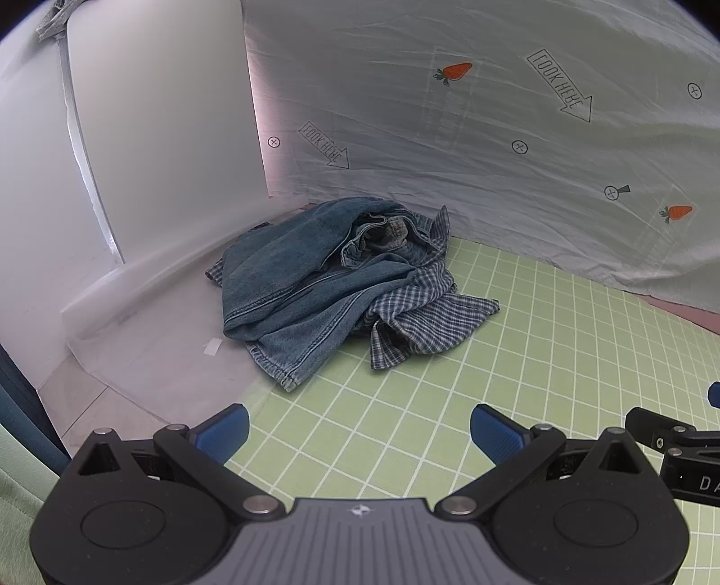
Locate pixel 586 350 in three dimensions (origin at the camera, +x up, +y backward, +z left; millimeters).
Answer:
(-31, -419, -338)

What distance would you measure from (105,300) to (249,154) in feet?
1.431

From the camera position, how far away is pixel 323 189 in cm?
74.9

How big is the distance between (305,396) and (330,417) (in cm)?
4.3

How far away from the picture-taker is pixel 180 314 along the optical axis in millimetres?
504

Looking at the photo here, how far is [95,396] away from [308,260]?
1.251 feet

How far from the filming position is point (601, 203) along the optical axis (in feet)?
1.565

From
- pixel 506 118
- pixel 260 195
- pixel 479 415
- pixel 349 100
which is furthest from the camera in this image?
pixel 260 195

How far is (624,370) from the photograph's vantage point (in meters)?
0.385

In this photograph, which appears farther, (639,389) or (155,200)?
(155,200)

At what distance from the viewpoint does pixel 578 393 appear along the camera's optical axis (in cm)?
36.6

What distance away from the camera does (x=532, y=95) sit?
413mm

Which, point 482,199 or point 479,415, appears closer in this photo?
point 479,415

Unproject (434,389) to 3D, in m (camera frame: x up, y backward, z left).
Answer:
(-0.070, -0.388, -0.089)

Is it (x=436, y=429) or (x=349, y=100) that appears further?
(x=349, y=100)

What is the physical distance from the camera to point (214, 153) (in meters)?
0.573

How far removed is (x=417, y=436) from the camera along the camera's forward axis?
0.344 meters

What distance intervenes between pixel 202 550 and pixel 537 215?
698mm

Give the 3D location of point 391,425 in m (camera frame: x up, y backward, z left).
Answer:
(-0.104, -0.354, -0.036)

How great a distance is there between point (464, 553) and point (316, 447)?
0.309m

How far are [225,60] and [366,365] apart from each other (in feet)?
2.171

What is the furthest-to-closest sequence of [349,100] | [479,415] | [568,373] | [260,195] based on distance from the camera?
[260,195] → [349,100] → [568,373] → [479,415]

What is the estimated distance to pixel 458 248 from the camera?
625mm
